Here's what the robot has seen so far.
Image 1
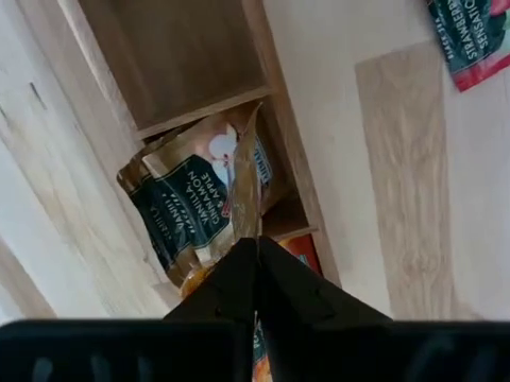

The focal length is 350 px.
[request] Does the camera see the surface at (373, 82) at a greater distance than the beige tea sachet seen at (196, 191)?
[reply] yes
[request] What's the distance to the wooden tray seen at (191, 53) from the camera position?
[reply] 181 mm
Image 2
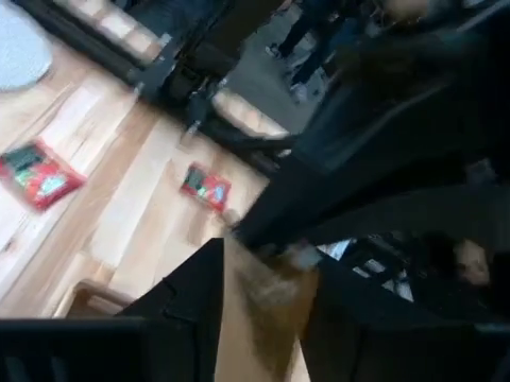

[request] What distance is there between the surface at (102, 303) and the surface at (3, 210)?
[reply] 142 mm
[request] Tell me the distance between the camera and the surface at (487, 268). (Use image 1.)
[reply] 262 mm
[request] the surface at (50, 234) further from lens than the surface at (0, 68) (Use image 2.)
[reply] no
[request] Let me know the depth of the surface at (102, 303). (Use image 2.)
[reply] 299 mm
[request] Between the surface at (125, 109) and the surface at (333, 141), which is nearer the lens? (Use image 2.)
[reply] the surface at (333, 141)
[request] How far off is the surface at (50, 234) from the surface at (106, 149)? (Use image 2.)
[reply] 148 mm
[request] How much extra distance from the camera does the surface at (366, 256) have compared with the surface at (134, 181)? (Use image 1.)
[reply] 104 mm
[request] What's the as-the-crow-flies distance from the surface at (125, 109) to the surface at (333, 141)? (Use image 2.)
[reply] 467 mm
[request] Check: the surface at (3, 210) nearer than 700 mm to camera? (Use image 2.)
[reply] yes
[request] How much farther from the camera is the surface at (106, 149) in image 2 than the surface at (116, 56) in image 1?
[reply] 288 mm
